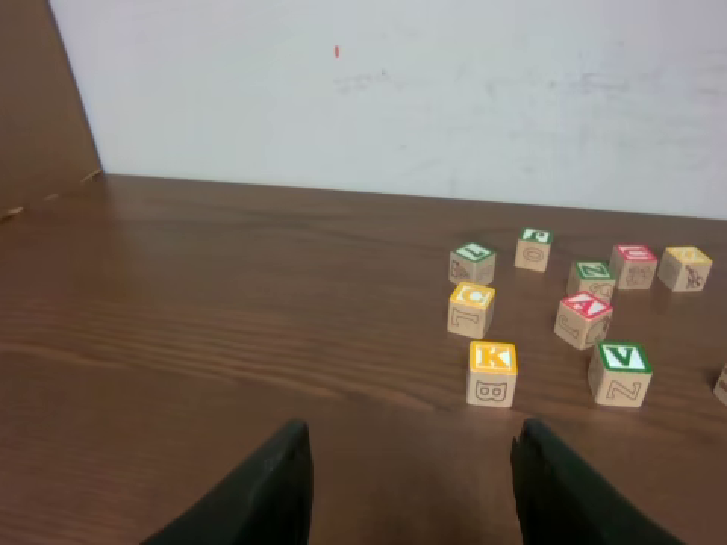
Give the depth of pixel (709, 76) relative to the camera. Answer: 475 millimeters
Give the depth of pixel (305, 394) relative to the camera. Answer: 336 millimeters
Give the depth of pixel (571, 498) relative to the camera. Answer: 62 millimeters
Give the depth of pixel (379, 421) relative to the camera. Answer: 311 millimeters
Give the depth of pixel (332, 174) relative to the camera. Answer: 635 millimeters
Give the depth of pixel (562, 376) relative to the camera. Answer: 337 millimeters
